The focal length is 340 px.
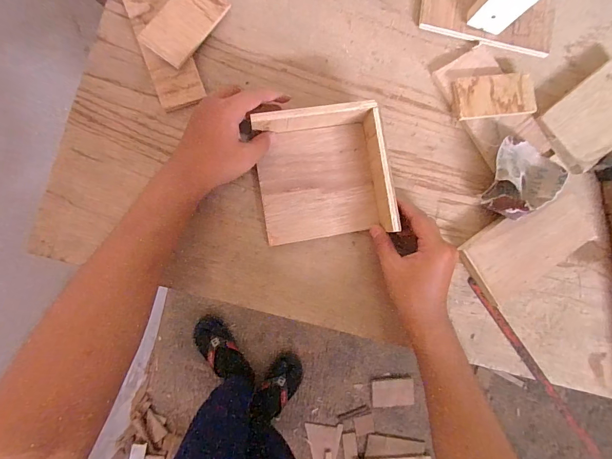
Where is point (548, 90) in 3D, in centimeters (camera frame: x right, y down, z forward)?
(31.0, -17.8, 43.7)

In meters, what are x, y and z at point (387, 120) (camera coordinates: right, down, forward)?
(0.099, -0.131, 0.413)

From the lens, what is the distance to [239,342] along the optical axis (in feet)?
3.503

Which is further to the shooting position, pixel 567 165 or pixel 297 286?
pixel 567 165

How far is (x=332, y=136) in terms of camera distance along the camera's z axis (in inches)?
15.53

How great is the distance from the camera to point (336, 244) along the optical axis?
397mm

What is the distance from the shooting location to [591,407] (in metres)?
1.228

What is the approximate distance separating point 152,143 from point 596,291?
568 mm

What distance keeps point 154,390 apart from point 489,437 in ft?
3.275

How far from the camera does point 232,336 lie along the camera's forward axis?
107.1 centimetres

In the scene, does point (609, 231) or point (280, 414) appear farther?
point (280, 414)

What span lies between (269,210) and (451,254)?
0.195 meters

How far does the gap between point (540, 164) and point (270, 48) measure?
35.4cm

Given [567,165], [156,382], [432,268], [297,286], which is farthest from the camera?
[156,382]

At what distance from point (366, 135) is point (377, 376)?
95.4cm

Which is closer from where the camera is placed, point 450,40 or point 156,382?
point 450,40

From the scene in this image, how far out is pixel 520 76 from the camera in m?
0.423

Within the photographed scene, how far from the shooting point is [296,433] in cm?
108.0

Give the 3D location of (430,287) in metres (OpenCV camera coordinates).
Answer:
(0.125, 0.058, 0.343)

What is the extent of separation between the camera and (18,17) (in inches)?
28.09

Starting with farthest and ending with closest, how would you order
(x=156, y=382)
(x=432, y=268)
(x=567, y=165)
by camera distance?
(x=156, y=382)
(x=567, y=165)
(x=432, y=268)

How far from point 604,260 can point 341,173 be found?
35.8 cm

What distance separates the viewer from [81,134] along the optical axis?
1.210ft
